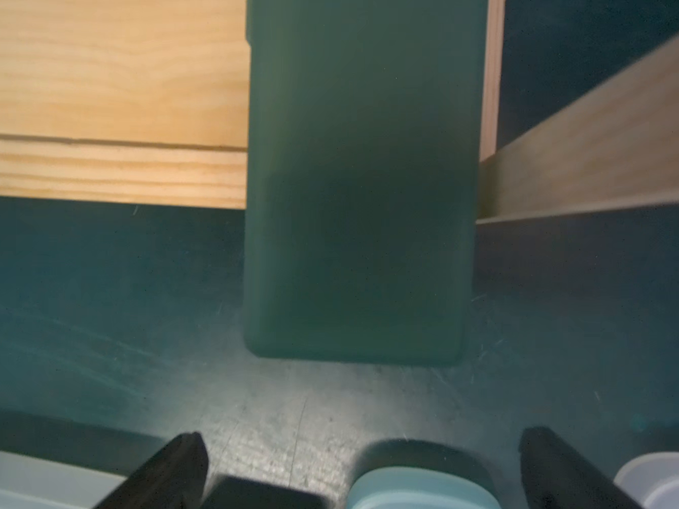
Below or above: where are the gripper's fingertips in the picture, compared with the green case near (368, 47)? Below
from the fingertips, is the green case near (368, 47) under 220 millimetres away Yes
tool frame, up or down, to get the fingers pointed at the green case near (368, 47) Up
